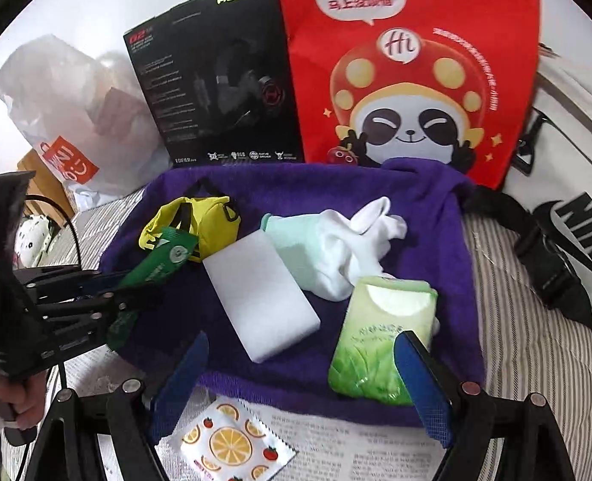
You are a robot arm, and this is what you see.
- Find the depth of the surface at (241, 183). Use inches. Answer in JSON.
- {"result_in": 10.7}
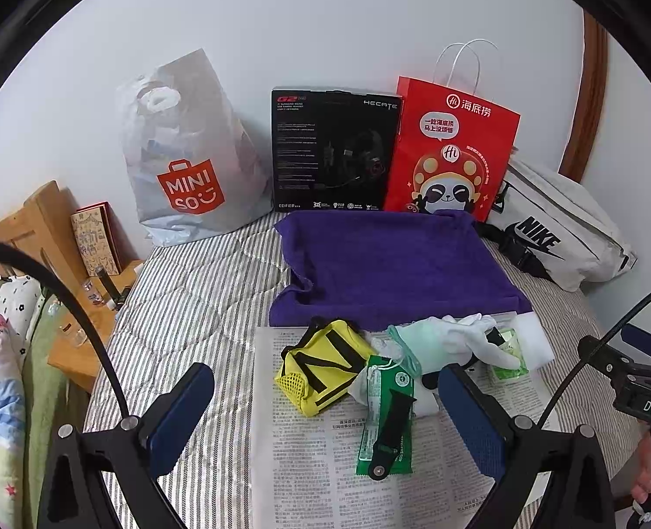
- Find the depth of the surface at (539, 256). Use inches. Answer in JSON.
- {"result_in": 16.3}
